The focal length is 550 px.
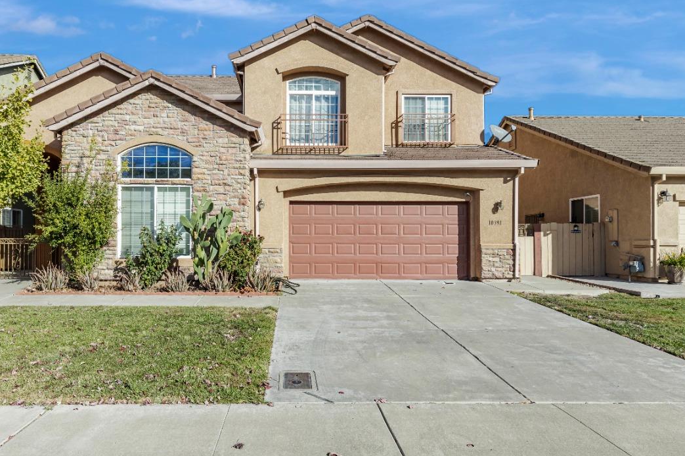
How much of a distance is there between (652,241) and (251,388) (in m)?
14.3

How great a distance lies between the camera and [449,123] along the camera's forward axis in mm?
18027

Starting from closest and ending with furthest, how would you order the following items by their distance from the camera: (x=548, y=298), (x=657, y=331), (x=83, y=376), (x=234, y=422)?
(x=234, y=422) < (x=83, y=376) < (x=657, y=331) < (x=548, y=298)

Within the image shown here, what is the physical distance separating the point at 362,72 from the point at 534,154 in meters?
8.79

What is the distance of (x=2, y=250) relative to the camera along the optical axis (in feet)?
51.5

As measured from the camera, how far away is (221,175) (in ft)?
45.2

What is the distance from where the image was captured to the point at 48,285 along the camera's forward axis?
12623 millimetres

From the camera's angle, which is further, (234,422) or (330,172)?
(330,172)

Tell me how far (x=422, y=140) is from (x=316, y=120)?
139 inches

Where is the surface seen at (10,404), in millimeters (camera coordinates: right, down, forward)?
(-3367, 1795, 5400)

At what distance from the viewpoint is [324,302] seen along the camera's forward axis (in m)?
11.8

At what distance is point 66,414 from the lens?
16.9 feet

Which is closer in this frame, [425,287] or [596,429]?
[596,429]

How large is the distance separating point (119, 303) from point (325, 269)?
637 cm

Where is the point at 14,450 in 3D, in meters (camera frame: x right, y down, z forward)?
(-2.69, 1.83, 4.37)

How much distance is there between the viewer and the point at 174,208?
1371cm

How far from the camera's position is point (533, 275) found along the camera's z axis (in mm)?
18115

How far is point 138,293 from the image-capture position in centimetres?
1245

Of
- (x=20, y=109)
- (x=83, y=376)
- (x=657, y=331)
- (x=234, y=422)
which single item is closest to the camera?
(x=234, y=422)

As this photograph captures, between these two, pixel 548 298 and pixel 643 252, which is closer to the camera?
pixel 548 298

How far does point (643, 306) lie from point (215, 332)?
8.88 metres

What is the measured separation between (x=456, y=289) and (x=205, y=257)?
246 inches

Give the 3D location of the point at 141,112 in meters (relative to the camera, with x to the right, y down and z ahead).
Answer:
(-5.09, -2.93, 13.55)
